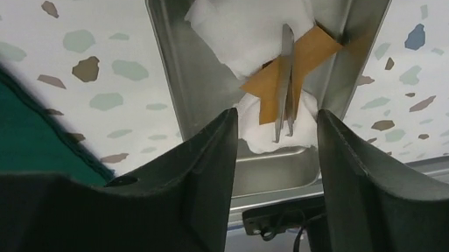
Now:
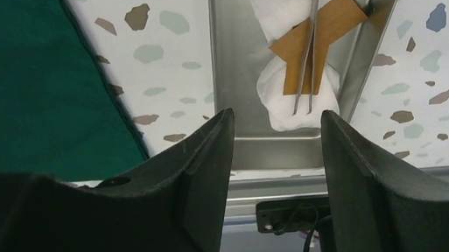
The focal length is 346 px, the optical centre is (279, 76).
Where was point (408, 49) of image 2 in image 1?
[386, 68]
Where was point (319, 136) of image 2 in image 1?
[301, 150]
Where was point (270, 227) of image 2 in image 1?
[258, 231]
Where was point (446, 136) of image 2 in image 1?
[427, 136]
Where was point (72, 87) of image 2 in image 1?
[25, 142]
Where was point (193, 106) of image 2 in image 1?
[165, 141]
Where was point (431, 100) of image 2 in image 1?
[412, 108]
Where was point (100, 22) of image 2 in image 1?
[43, 78]
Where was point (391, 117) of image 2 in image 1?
[372, 127]
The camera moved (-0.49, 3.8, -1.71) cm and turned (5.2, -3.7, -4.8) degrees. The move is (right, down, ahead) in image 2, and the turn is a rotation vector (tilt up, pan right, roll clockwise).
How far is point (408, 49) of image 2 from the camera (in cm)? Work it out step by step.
In image 1: (386, 68)
Lens distortion: small
Corrected for the turn = (386, 68) rotated by (-5.2, 3.7, 4.8) degrees = (410, 110)
Parallax in y = 110 - 49 = 61 px
Pixels from centre = 110 - 76 = 34 px
Depth = (focal length * move down - pixels from centre * move ahead) / parallax = (346 * 3.8 - 34 * (-1.71)) / 61 = (1314.8 - (-58.14)) / 61 = 1372.94 / 61 = 22.5 cm
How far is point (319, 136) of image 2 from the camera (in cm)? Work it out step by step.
In image 1: (301, 150)
Lens distortion: small
Corrected for the turn = (301, 150) rotated by (-5.2, 3.7, 4.8) degrees = (317, 187)
Parallax in y = 187 - 136 = 51 px
Pixels from centre = 187 - 76 = 111 px
Depth = (focal length * move down - pixels from centre * move ahead) / parallax = (346 * 3.8 - 111 * (-1.71)) / 51 = (1314.8 - (-189.81)) / 51 = 1504.61 / 51 = 29.5 cm
